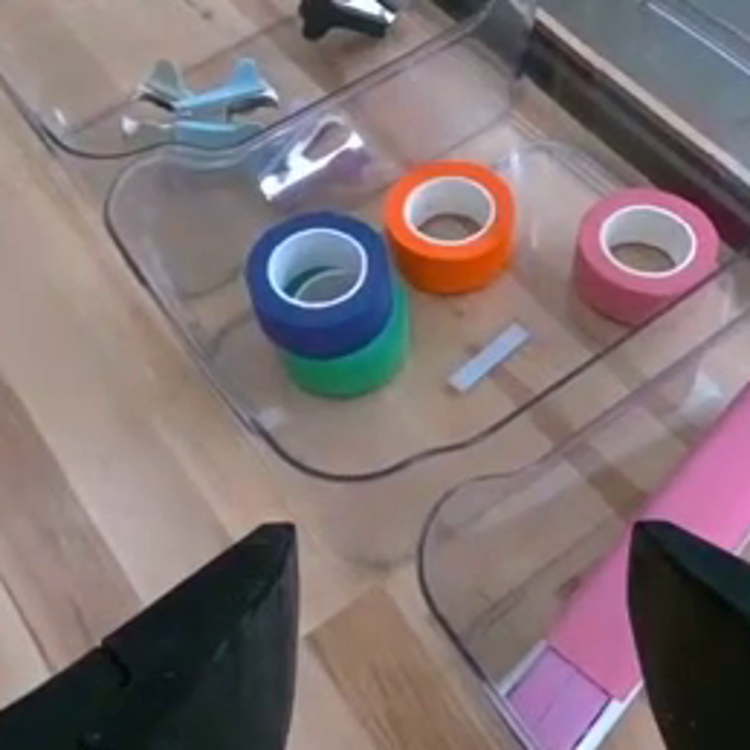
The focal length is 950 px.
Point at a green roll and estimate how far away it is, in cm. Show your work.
Location: (348, 377)
Edges: (299, 387), (407, 325)
Span in pixels = sqrt((407 - 299)^2 + (387 - 325)^2) = 125 px
Actual span: about 5.5 cm
Depth = focal length * actual span / span in pixels = 950 * 5.5 / 125 = 41.8 cm
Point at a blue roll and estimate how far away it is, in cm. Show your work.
Location: (322, 276)
Edges: (247, 285), (395, 285)
Span in pixels = 395 - 247 = 148 px
Actual span: about 6.2 cm
Depth = focal length * actual span / span in pixels = 950 * 6.2 / 148 = 39.8 cm
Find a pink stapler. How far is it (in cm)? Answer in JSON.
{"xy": [574, 684], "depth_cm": 30.5}
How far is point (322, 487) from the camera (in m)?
0.404
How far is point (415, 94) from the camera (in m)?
0.523
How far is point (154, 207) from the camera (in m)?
0.493
